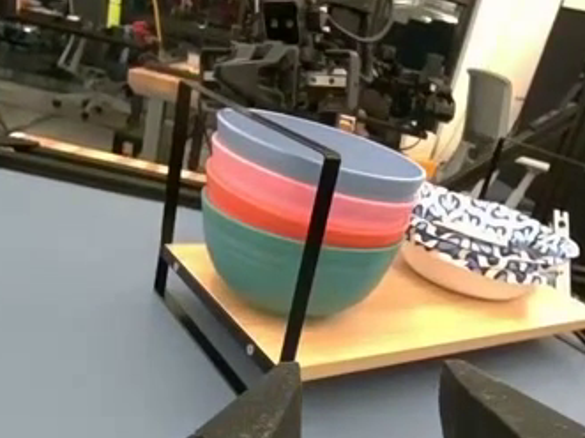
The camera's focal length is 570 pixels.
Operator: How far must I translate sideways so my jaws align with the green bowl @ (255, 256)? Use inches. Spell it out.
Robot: Left two inches
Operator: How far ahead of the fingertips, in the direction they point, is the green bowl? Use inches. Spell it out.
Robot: Ten inches
